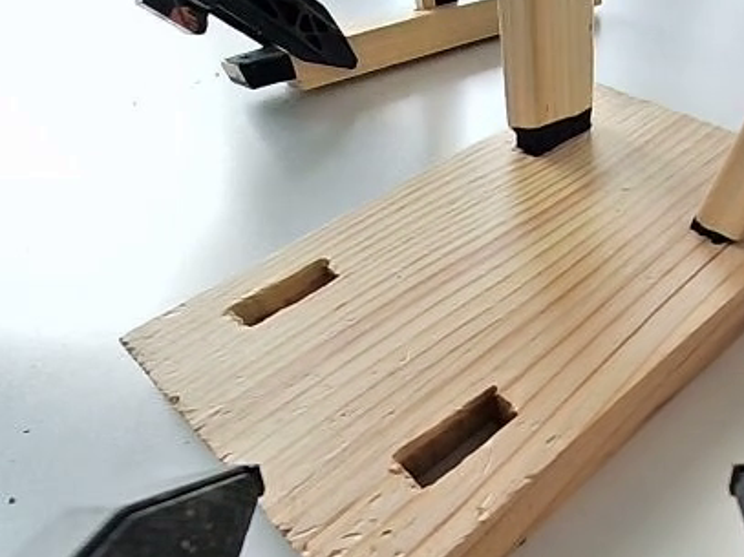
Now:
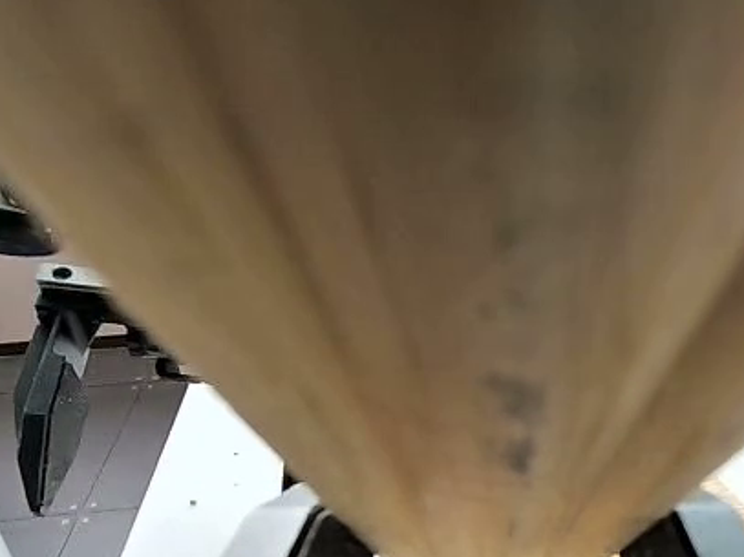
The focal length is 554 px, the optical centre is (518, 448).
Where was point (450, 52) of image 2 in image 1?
out of view
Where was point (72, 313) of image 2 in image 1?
out of view
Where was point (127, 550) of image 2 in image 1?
out of view
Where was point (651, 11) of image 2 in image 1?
out of view
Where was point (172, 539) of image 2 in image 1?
out of view
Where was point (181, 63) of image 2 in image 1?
out of view
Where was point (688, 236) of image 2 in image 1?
out of view
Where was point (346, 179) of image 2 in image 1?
out of view
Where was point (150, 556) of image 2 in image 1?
out of view
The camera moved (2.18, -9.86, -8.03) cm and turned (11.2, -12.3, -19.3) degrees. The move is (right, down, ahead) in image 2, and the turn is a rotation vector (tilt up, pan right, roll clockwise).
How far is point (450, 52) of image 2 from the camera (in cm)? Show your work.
In image 1: out of view, so can't triangulate
Depth by eye ≈ 4.3 cm
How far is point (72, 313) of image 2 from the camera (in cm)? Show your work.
In image 1: out of view, so can't triangulate
Depth by eye ≈ 20.8 cm
